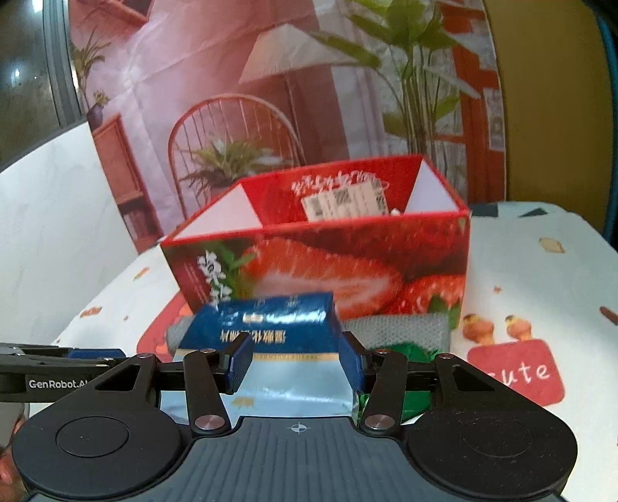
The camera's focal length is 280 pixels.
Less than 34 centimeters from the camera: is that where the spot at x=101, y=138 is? No.
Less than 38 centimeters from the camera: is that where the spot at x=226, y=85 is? No.
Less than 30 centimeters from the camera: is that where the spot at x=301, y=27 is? No.
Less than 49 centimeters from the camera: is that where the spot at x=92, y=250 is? No.
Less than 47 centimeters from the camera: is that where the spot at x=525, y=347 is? Yes.
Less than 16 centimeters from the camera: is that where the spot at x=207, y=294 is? No.
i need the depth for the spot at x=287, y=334 22.4 centimeters.
